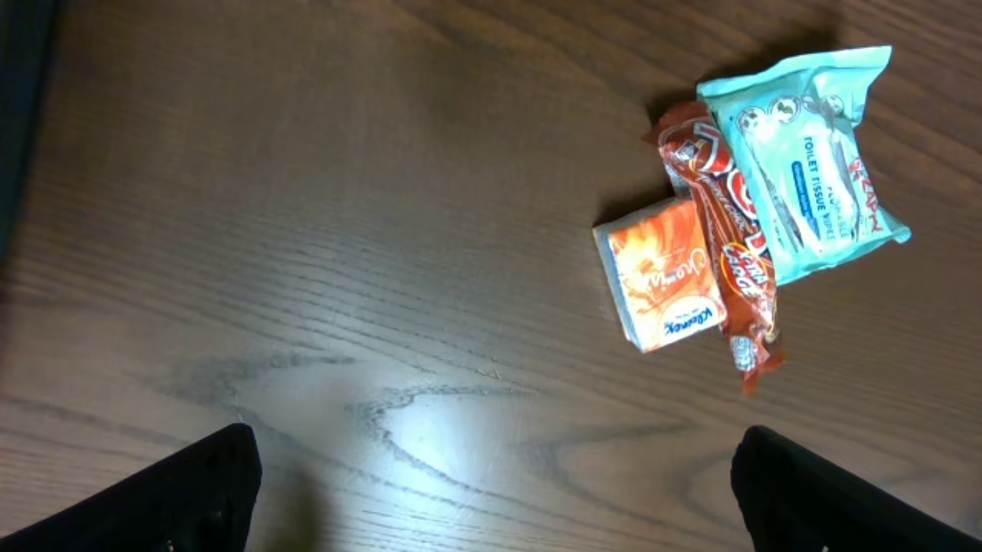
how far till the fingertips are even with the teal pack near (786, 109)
For the fingertips to be even with the teal pack, the arm must advance 7.6 in.
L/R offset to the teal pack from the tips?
Measured sideways from the fingers, the position of the teal pack is 5.8 in right.
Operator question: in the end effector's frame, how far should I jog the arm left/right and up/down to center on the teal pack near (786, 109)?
Aligning the claw with the teal pack near (786, 109) in the gripper frame takes 5.8 in right and 1.5 in up.
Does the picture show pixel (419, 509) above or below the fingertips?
Pixel (419, 509) appears below the fingertips in the picture.
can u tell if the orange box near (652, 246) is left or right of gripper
With respect to the fingers, the orange box is located on the right.
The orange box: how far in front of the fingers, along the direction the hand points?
Depth-wise, along the approach, the orange box lies in front of the fingers by 6.7 in.
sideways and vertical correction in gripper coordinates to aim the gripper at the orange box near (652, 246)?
To center the orange box near (652, 246) on the tool axis, the gripper moves 3.3 in right and 1.1 in down.
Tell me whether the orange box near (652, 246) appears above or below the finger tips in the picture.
In the picture, the orange box near (652, 246) is above the finger tips.
